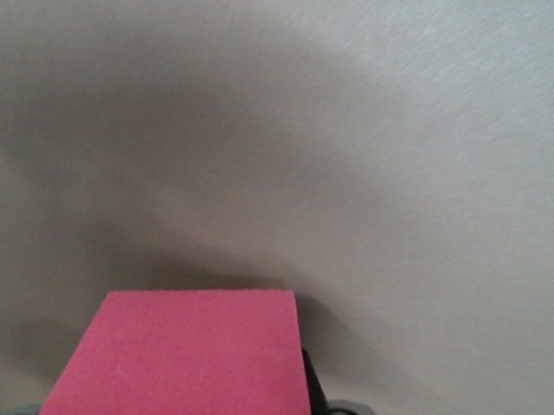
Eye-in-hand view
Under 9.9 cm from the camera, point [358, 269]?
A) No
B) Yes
A) No
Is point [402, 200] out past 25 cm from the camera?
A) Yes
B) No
B) No
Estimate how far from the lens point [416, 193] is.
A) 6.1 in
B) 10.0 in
A) 6.1 in
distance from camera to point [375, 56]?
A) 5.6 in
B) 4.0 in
A) 5.6 in
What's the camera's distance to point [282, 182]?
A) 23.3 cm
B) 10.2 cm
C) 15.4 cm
C) 15.4 cm
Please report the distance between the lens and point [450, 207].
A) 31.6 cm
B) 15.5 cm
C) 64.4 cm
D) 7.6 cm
B) 15.5 cm
